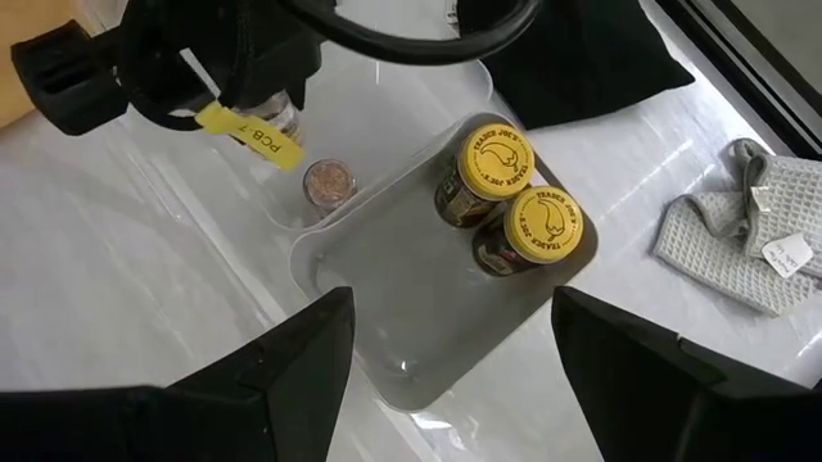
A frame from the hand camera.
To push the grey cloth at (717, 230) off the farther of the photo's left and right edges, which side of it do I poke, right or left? right
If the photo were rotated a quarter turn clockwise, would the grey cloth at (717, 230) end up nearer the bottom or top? bottom
